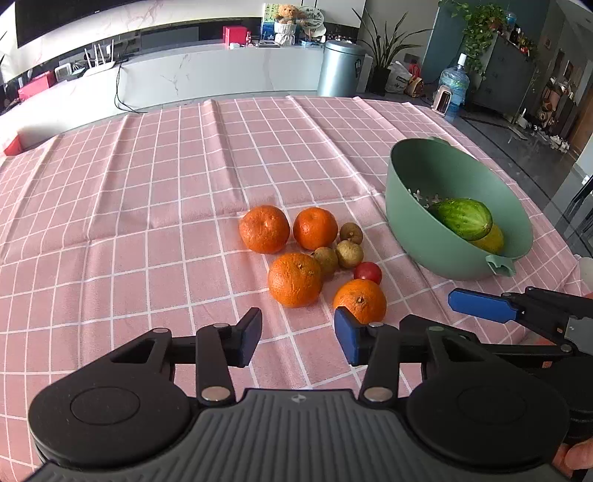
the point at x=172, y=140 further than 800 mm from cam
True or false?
false
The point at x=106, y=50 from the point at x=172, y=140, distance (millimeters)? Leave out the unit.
1524
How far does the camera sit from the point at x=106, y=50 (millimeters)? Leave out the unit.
1024
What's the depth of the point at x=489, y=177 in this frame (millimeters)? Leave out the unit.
298
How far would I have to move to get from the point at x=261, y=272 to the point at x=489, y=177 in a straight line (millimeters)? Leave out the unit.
318
